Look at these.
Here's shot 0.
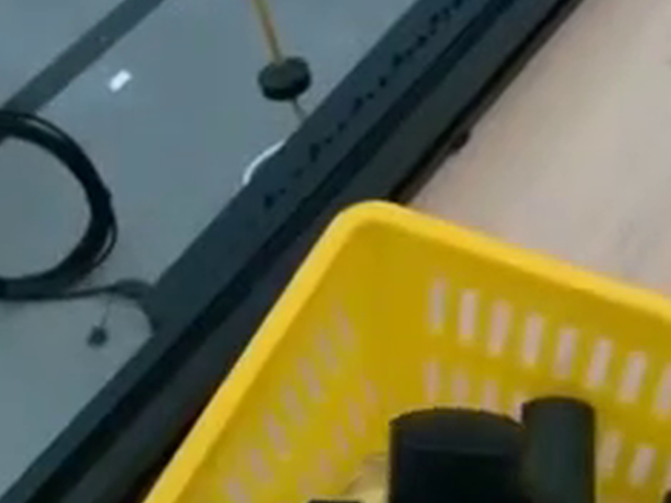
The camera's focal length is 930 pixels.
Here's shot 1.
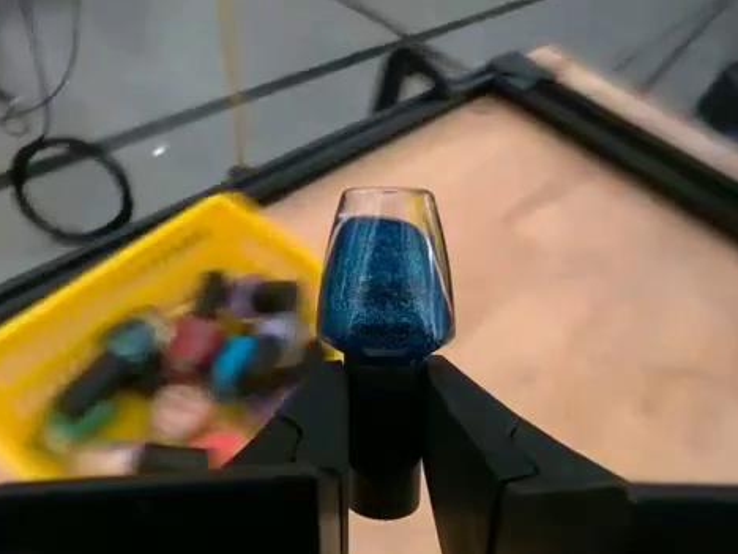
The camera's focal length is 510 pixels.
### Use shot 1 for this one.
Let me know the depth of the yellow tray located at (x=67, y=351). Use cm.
Approx. 21.9 centimeters.

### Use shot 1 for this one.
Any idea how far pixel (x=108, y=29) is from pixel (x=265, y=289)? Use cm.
Approx. 220.8 centimeters.

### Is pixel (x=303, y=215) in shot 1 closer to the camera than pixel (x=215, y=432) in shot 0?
No.

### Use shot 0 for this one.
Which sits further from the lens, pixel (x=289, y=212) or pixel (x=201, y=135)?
Pixel (x=201, y=135).

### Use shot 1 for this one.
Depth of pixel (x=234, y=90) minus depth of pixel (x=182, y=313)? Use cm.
Approx. 163.9 centimeters.

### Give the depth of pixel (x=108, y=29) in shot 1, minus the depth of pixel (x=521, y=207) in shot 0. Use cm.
170.9 centimeters.

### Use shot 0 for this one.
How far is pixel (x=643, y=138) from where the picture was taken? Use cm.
Approx. 26.4 centimeters.

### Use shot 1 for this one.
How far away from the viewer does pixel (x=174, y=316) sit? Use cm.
Approx. 24.4 centimeters.

